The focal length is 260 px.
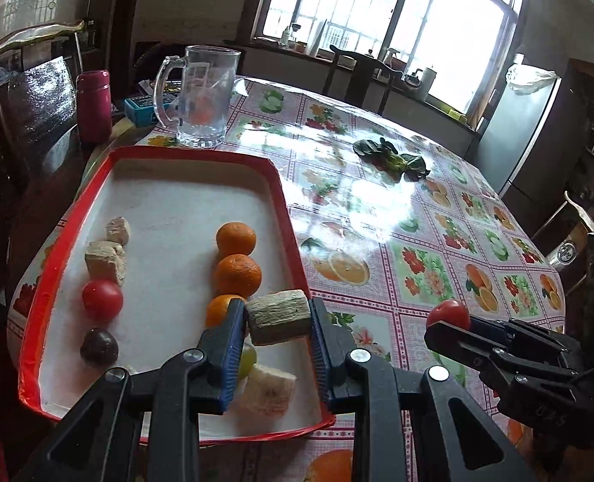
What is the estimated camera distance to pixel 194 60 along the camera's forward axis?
27.1cm

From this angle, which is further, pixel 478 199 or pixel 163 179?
pixel 478 199

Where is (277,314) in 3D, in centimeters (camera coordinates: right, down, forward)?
(-0.8, 3.2, 11.1)

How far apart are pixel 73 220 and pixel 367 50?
5.999ft

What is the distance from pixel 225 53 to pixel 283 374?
1.197ft

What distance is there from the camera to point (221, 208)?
276 mm

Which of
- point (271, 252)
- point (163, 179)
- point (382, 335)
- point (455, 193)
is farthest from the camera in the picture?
point (455, 193)

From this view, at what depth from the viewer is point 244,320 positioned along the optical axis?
0.114m

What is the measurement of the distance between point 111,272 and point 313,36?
5.894ft

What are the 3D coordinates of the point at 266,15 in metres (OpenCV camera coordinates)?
(-0.162, -1.497, 1.270)

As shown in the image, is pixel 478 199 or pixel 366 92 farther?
pixel 366 92

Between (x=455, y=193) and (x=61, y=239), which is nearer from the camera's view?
(x=61, y=239)

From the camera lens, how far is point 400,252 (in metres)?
0.320

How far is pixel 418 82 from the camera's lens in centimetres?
143.2

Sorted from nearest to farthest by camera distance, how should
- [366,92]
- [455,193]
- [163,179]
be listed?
[163,179] → [455,193] → [366,92]

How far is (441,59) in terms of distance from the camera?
1.350 meters

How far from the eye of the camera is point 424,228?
1.263 feet

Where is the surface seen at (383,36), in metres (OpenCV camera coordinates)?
(0.618, -1.359, 1.308)

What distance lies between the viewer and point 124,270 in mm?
181

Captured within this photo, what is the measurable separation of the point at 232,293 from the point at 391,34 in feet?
6.307

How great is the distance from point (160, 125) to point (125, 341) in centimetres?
37.0

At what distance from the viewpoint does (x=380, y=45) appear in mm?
1355

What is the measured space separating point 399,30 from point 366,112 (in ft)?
4.600
